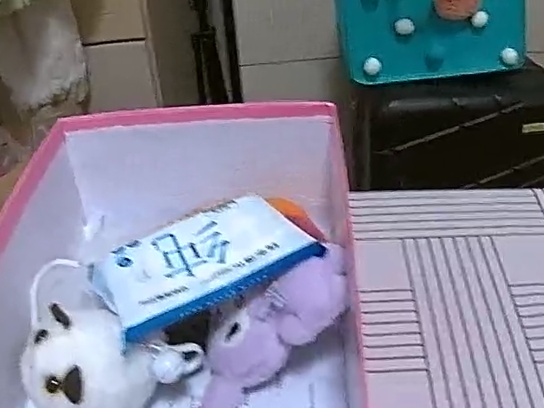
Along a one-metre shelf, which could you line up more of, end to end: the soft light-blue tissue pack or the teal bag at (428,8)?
the soft light-blue tissue pack
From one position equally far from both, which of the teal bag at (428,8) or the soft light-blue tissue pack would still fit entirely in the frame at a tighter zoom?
the soft light-blue tissue pack
